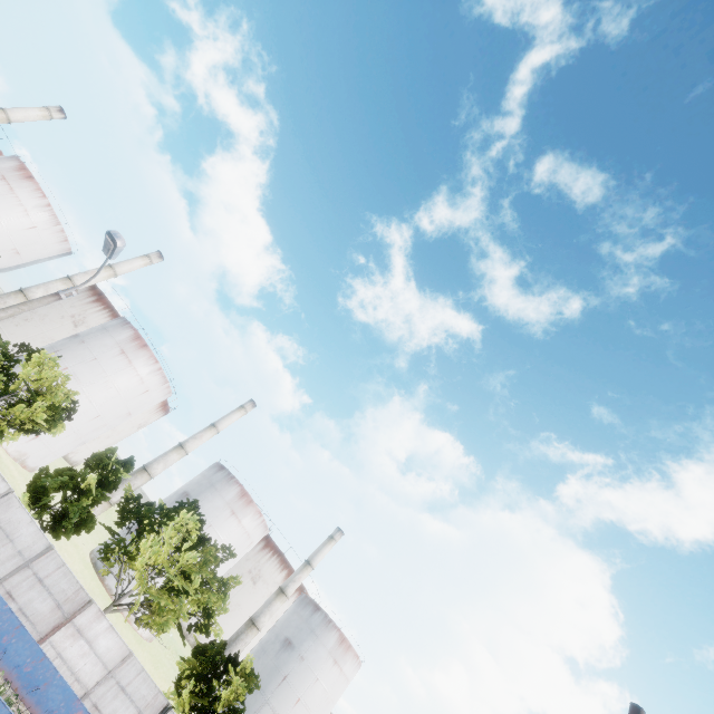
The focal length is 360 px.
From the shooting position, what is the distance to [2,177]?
43.3m

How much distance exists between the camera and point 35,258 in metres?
48.4

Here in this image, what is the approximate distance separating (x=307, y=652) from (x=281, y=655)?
345 centimetres

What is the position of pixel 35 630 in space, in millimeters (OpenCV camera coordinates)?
(-13523, 11508, 15000)

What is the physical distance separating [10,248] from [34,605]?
48785 millimetres

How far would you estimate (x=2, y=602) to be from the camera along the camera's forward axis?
12969mm

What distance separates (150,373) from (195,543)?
107 ft

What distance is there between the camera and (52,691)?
13.0 meters

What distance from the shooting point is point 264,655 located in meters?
48.7

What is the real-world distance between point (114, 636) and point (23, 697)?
3758 millimetres

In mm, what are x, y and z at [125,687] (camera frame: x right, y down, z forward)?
(-10395, 14854, 16031)

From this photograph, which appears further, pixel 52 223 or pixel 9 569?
pixel 52 223

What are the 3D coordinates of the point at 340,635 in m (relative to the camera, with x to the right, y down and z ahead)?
(-2.28, 39.20, 50.28)

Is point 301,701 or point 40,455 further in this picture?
point 301,701

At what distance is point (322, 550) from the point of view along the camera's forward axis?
173 ft

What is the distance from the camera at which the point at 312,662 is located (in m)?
47.8

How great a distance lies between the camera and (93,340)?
44.7 metres

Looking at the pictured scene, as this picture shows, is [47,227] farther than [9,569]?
Yes

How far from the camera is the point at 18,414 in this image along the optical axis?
18391 mm

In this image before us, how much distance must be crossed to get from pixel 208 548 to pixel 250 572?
68.2 meters

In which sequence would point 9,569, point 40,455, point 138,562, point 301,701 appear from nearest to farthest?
1. point 9,569
2. point 138,562
3. point 40,455
4. point 301,701

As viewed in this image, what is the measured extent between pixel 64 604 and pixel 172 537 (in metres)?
5.32

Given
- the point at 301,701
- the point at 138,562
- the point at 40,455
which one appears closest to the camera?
the point at 138,562
